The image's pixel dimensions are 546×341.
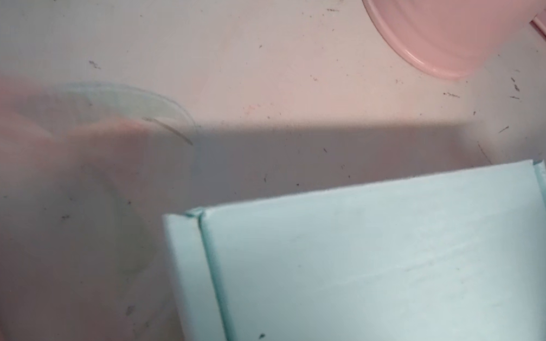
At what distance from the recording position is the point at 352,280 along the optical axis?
0.103 meters

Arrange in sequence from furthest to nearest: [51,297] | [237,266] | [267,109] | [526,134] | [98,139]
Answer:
[526,134]
[267,109]
[98,139]
[51,297]
[237,266]

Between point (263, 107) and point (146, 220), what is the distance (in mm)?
66

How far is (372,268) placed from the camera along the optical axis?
107mm

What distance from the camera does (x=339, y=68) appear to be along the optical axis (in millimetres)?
190

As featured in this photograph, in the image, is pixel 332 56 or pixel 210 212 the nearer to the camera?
pixel 210 212

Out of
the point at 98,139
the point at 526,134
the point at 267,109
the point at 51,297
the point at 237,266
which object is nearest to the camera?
the point at 237,266

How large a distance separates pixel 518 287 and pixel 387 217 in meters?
0.062

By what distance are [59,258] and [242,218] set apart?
0.229 feet

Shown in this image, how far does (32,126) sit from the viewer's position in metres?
0.145

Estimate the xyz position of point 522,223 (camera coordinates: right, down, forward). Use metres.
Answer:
(0.102, 0.019, 0.134)

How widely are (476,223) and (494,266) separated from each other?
0.017m

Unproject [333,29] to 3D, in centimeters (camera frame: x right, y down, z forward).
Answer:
(3.2, -6.2, 19.6)

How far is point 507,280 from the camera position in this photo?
12.1 centimetres

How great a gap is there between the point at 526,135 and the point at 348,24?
0.126 meters

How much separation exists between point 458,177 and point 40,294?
0.148m

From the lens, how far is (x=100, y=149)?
0.148 m

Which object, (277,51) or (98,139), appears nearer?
(98,139)

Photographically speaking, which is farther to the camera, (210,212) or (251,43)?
(251,43)

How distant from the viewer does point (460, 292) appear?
11.3 cm

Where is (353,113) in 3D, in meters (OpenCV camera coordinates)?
(0.040, -0.024, 0.183)

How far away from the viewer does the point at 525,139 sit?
0.695 ft

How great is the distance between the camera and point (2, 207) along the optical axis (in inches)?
5.25
